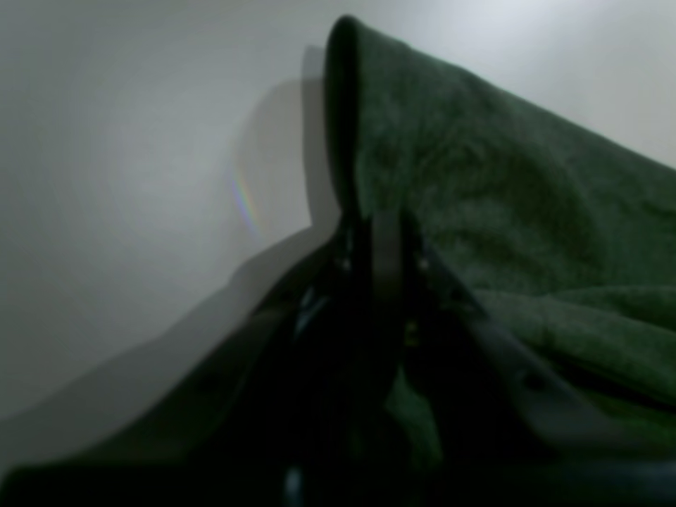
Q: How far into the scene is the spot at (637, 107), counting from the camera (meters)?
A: 0.171 m
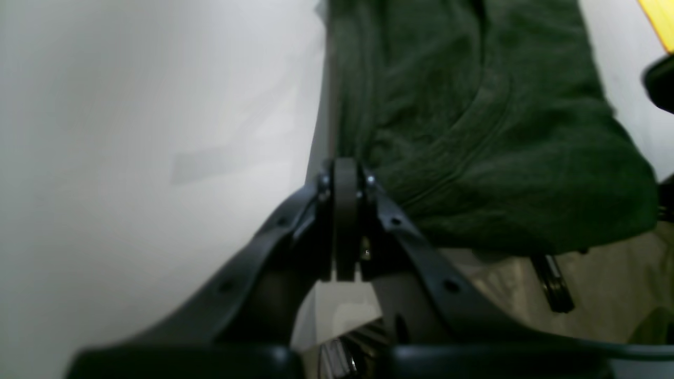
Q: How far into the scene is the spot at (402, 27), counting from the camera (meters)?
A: 0.196 m
